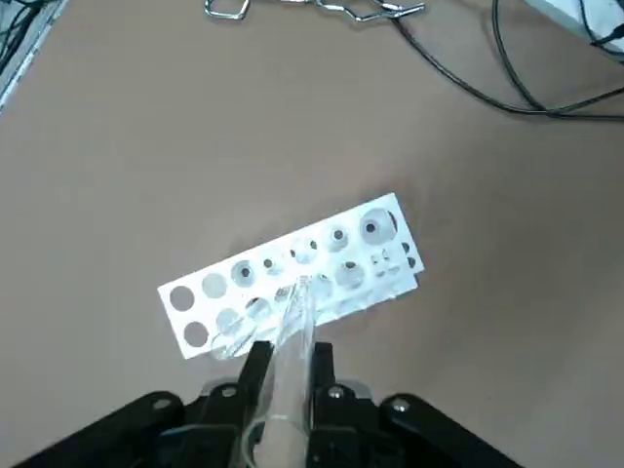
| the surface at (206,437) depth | 8.2 centimetres |
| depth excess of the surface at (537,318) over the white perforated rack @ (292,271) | 7.2 centimetres |
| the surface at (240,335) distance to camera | 32.4 centimetres |
